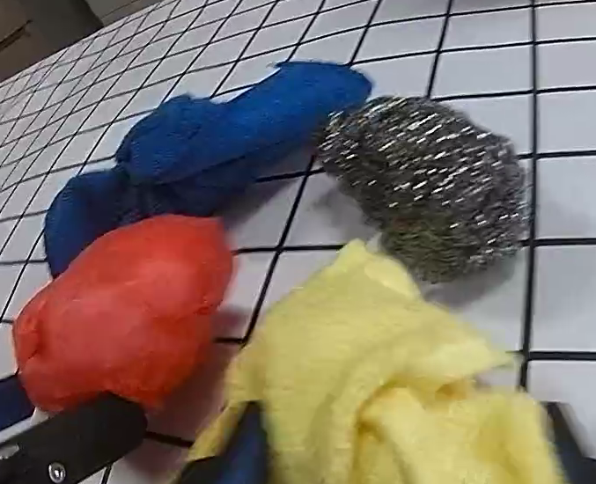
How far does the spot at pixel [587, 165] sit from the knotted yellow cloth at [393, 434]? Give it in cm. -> 11.9
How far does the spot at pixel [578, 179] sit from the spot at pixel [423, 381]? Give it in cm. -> 10.1
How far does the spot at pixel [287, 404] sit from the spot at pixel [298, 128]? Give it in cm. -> 11.5
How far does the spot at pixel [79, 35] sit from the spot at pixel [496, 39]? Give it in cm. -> 220.8
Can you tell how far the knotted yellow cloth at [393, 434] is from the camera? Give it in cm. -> 8.6
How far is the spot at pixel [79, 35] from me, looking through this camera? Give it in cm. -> 202.1
